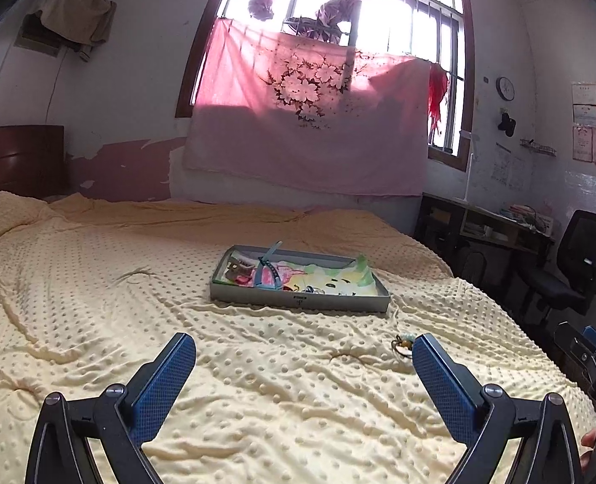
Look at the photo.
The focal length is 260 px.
How do the point at (136, 131) and the point at (489, 173) compare, which is closer to the camera?
=> point at (136, 131)
How much distance separates the camera from the point at (443, 89) in cm?
=> 126.0
Which one is farther, camera-wise: the point at (91, 169) or the point at (214, 458)?
=> point at (91, 169)
